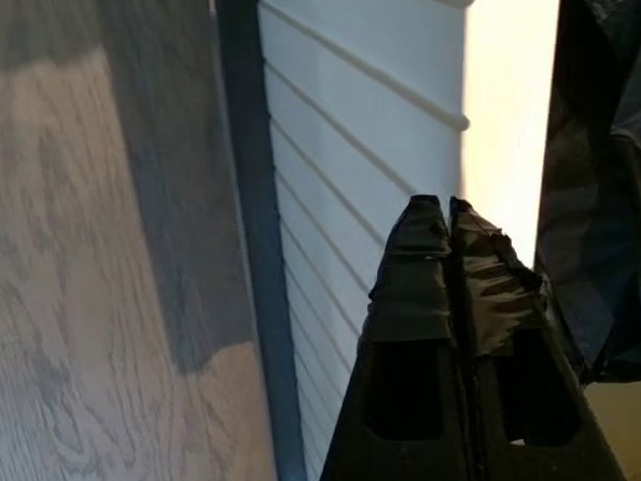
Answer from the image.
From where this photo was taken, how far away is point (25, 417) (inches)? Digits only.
24
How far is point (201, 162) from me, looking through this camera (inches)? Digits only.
22
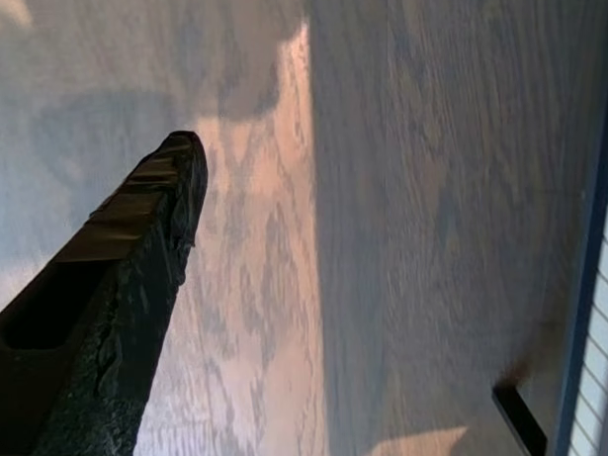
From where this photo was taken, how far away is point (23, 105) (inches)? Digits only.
14
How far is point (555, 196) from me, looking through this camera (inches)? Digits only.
18
